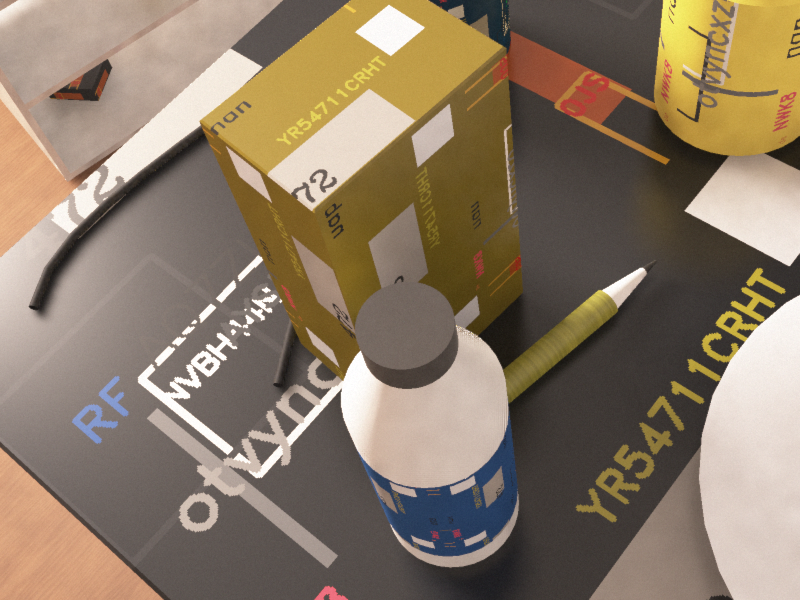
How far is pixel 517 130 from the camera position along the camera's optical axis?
0.538 m

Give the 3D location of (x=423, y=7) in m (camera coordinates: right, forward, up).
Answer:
(0.008, 0.365, 0.103)

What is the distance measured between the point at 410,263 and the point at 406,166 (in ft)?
0.171

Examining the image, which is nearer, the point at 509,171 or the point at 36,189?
the point at 509,171

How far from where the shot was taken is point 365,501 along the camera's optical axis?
446mm

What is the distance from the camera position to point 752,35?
43.7 centimetres

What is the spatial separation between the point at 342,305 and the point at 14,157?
1.451 m

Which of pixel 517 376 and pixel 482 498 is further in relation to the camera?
pixel 517 376

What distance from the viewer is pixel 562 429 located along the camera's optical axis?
451 mm

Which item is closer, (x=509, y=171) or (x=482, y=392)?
(x=482, y=392)

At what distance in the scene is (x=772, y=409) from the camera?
430 mm

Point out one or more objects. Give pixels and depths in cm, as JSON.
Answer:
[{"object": "box", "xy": [377, 169], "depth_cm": 33.8}]

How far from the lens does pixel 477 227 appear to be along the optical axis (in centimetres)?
41.4

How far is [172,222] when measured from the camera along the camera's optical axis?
0.538 m

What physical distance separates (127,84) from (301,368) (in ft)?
4.435

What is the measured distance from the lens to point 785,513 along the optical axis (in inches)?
16.15

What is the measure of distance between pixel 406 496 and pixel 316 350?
0.129 m

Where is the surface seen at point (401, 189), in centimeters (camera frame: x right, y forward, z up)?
(0.1, 35.6, 3.8)
